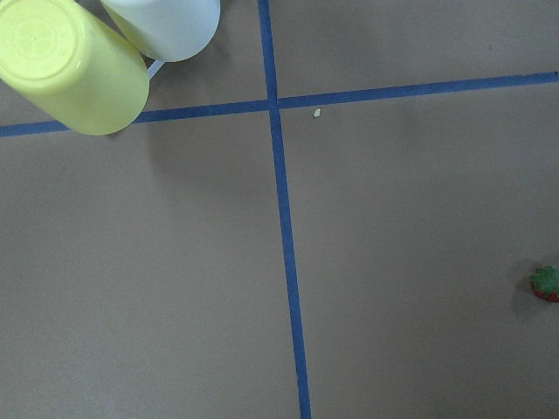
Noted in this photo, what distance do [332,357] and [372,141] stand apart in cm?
20.2

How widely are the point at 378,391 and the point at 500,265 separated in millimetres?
163

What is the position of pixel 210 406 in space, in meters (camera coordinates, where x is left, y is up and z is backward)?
(0.064, -0.179, -0.373)

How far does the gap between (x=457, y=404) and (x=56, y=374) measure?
0.371m

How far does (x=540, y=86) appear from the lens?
37.4cm

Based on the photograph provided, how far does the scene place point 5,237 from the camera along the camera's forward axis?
1.198 feet

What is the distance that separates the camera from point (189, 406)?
1.223 ft

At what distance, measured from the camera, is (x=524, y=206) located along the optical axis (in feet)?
1.233

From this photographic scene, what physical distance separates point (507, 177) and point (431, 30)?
15.3 centimetres

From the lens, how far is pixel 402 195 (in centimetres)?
37.3

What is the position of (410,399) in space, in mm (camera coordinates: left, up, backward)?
(-121, -175, -377)

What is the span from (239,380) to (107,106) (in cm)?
26.0

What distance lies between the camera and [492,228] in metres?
0.376

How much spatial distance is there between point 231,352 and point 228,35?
11.35 inches

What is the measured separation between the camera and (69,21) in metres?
0.207

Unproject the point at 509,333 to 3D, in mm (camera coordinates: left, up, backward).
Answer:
(-214, -113, -378)

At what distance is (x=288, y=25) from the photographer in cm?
36.8

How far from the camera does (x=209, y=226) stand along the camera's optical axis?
0.370 metres
